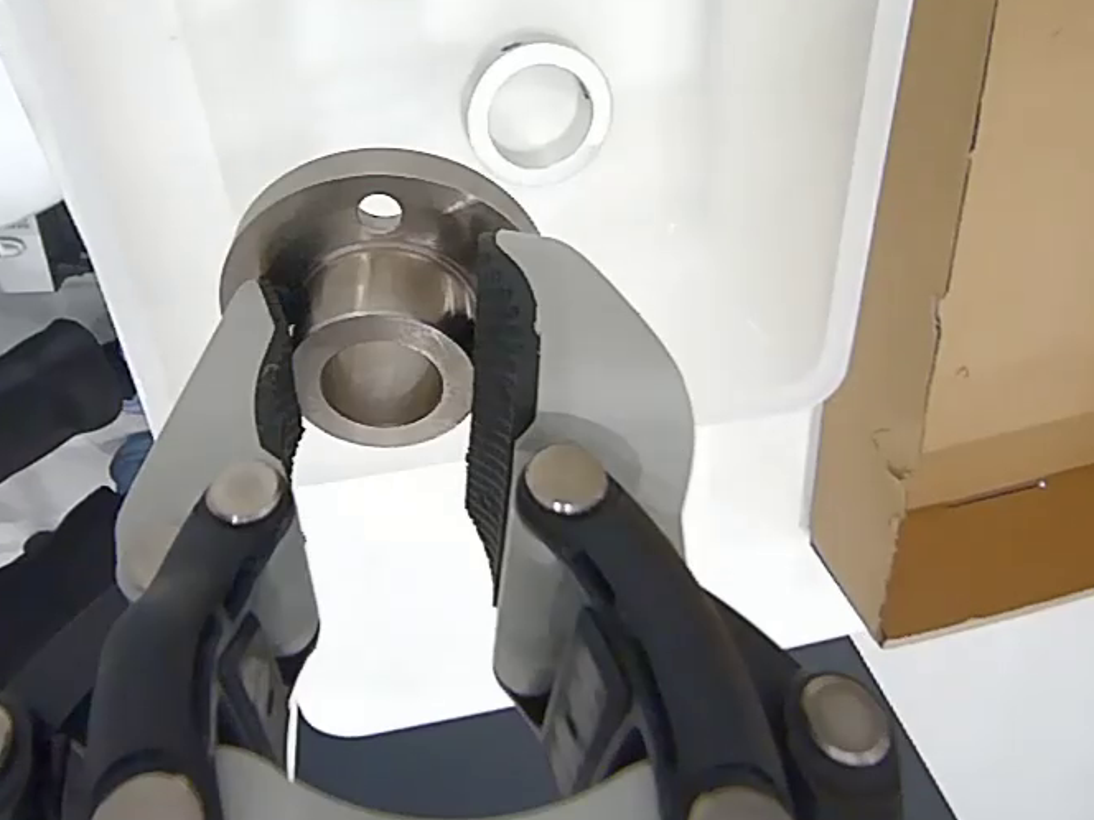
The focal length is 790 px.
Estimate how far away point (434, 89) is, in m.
0.27
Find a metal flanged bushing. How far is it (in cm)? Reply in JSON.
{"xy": [368, 242], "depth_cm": 13.1}
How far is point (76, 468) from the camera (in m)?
1.20
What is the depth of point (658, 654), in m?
0.07
